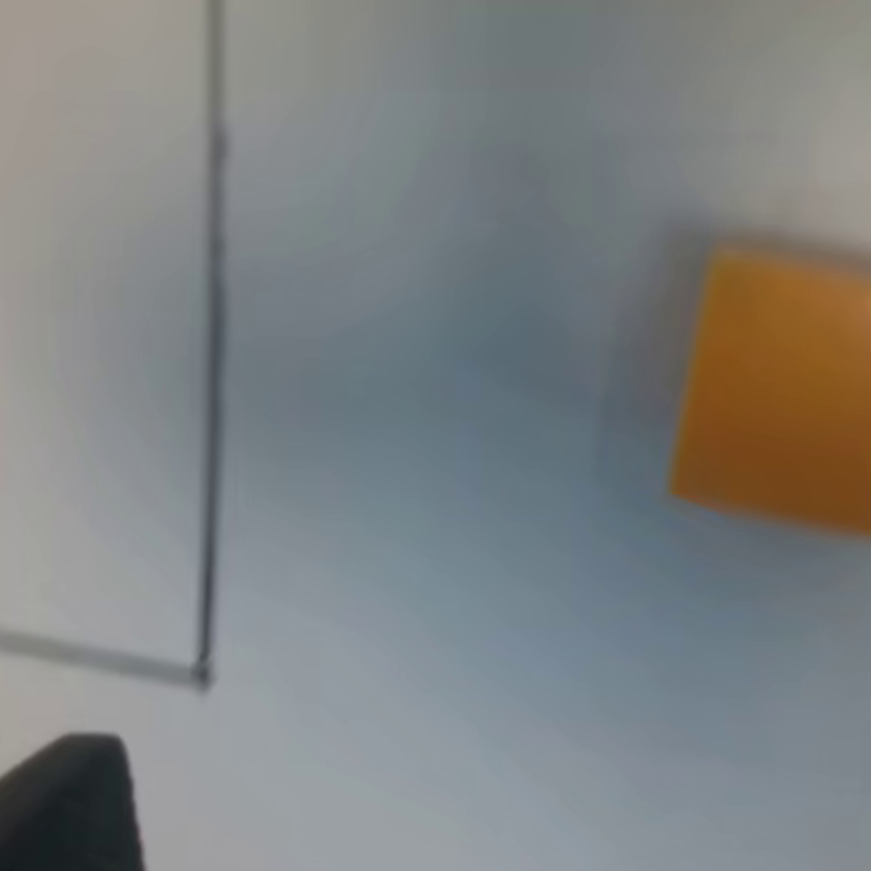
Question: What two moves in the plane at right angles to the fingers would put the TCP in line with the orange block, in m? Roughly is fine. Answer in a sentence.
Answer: It needs 0.03 meters right and 0.01 meters up.

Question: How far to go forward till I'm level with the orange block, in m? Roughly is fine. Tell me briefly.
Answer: Still 0.08 meters.

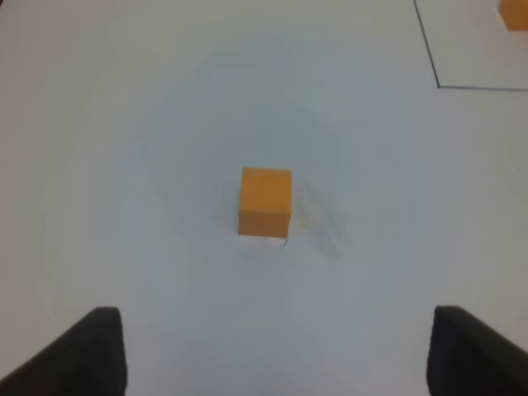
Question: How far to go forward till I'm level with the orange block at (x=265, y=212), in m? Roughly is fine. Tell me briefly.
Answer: Still 0.22 meters.

